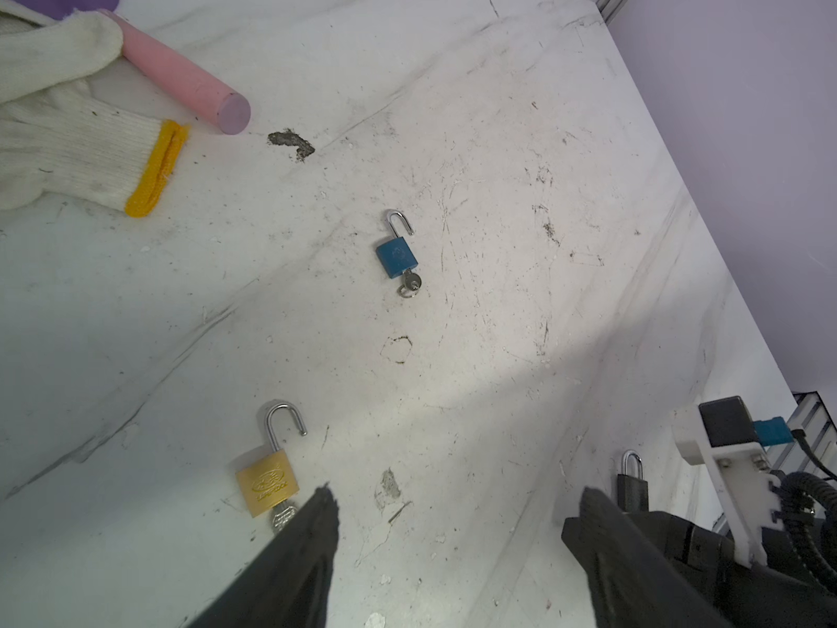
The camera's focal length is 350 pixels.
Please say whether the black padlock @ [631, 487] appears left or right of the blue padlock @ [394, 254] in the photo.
right

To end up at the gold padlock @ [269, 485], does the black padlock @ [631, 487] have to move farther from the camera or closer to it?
closer

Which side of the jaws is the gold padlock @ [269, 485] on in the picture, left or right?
left

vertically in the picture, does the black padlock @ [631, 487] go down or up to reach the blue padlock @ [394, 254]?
up

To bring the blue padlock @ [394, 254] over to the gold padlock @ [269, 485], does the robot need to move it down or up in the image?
down

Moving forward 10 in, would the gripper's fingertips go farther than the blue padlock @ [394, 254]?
yes

